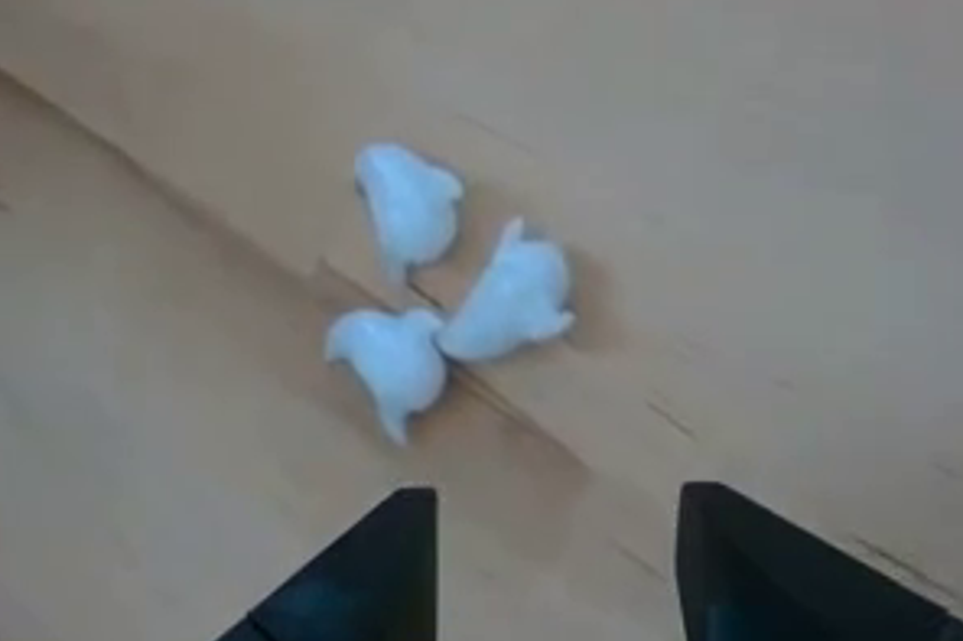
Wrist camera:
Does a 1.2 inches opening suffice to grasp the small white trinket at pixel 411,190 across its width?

yes

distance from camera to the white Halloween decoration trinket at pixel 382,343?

8 inches from the camera.

